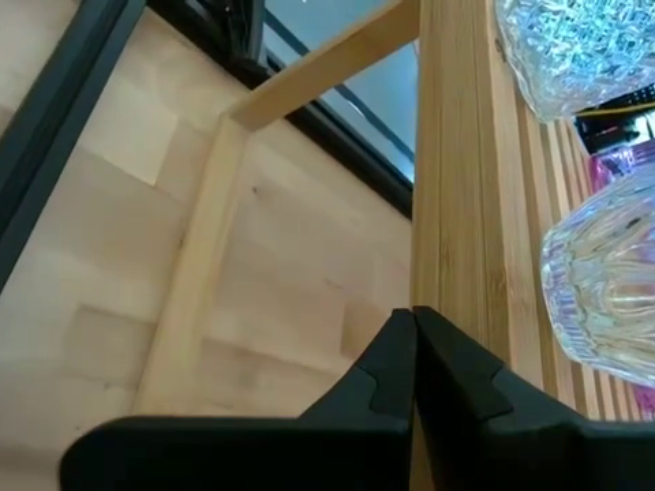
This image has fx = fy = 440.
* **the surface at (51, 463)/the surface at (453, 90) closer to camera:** surface at (453, 90)
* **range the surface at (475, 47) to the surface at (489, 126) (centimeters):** 3.3
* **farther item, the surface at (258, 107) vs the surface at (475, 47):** surface at (258, 107)
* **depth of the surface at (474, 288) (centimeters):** 11.2
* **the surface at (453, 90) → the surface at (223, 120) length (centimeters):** 18.1
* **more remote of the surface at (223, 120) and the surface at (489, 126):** surface at (223, 120)
